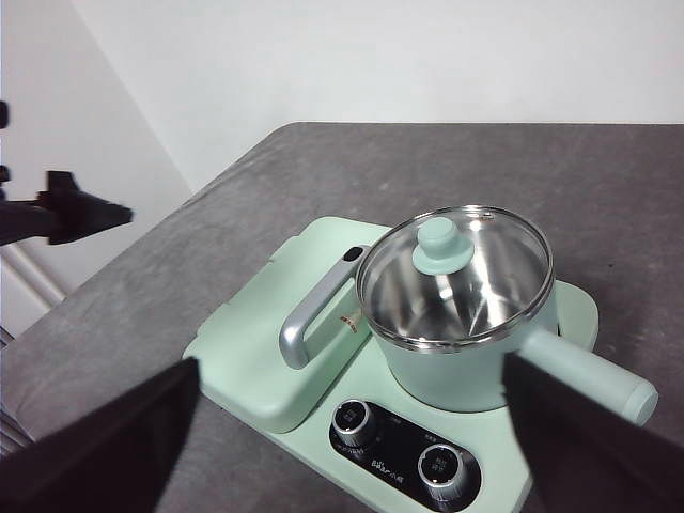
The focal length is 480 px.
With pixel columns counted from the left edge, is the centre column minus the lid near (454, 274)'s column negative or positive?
negative
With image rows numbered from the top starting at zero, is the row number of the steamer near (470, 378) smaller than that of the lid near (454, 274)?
no
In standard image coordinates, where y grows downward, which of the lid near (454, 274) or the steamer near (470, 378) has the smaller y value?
the lid
